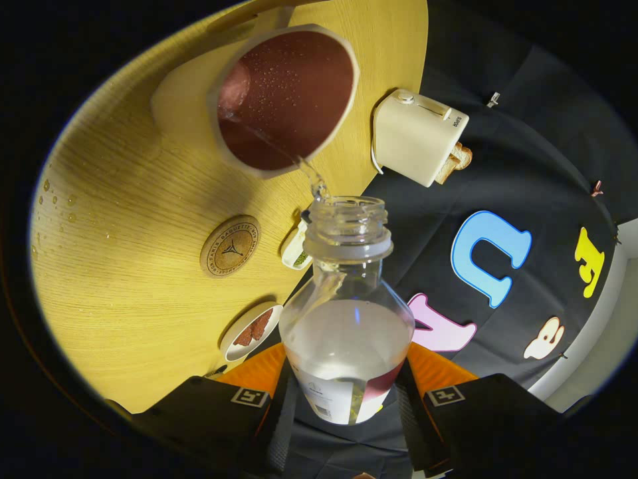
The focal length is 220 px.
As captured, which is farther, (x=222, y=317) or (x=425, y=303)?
(x=425, y=303)

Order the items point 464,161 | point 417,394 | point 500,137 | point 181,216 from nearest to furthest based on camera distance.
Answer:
1. point 417,394
2. point 181,216
3. point 464,161
4. point 500,137

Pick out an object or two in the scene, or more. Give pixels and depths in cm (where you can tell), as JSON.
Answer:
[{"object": "cup", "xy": [284, 96]}, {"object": "round cork coaster", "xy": [230, 246], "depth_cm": 25.3}, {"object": "cream toaster", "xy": [417, 136], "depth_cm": 30.0}, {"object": "wooden table", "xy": [131, 220]}]

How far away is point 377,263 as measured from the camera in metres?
0.084

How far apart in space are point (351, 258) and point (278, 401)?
80mm

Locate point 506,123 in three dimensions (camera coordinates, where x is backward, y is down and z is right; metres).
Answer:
(-0.539, -0.615, 0.784)

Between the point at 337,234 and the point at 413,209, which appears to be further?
the point at 413,209

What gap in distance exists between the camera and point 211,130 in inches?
5.73

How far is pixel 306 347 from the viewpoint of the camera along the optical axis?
8.4 centimetres

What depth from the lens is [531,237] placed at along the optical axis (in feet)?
1.669

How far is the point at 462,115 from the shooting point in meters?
0.260

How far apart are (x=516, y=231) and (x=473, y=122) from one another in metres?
0.532

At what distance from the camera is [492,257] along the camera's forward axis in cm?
55.0

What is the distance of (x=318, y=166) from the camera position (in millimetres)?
328

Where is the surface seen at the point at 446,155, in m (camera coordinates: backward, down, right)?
(-0.303, -0.172, 0.214)

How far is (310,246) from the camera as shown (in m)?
0.085

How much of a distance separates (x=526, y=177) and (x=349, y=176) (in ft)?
2.495
